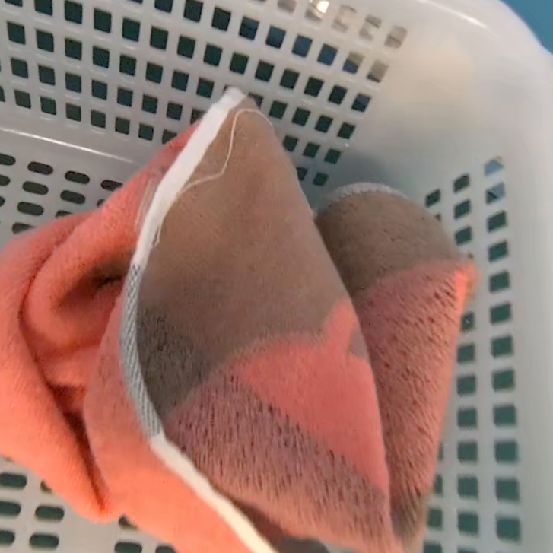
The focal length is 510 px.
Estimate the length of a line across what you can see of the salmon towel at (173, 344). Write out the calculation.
Actual size ≈ 13.8 cm
Edge pixels: (82, 514), (281, 147)
Size in the image = √((281 - 82)² + (514 - 147)²) = 417 px
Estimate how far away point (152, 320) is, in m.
0.15
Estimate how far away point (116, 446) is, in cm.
14.8
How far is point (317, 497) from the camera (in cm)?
14.4
